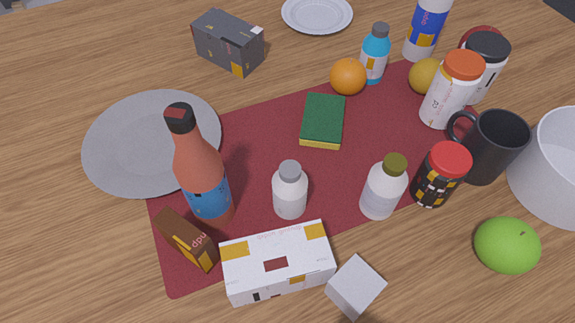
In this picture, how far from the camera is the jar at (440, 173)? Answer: 19.2 inches
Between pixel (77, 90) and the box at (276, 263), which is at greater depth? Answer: pixel (77, 90)
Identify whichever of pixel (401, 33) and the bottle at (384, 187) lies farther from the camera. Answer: pixel (401, 33)
